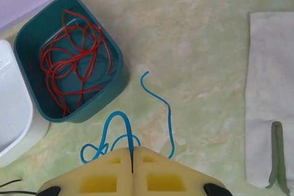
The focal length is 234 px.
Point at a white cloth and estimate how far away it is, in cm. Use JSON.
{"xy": [281, 98], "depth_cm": 30.8}
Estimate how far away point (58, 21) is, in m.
0.499
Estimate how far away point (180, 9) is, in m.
0.434
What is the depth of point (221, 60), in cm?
36.8
